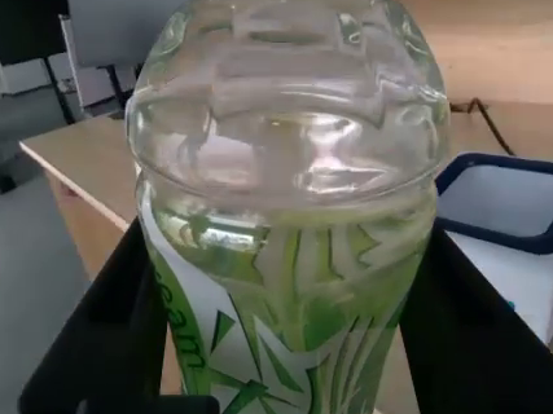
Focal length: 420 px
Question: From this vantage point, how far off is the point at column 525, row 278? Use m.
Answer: 0.232

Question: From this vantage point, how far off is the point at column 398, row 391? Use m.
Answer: 0.259

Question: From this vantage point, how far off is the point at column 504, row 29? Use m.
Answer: 0.624

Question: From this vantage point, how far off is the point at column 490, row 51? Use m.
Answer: 0.650

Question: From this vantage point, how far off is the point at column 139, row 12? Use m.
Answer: 1.025

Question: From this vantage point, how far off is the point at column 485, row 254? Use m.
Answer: 0.249

